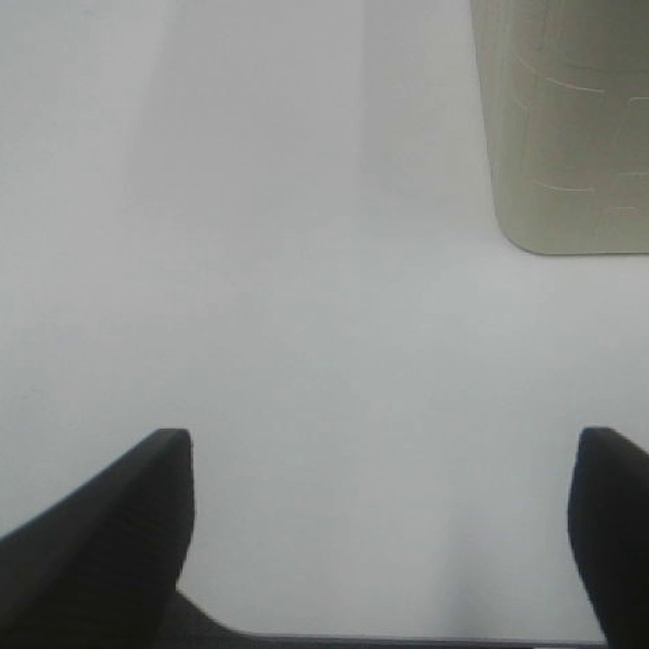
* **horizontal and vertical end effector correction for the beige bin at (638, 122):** 12 centimetres to the right; 4 centimetres up
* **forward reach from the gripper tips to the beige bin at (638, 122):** 22 centimetres
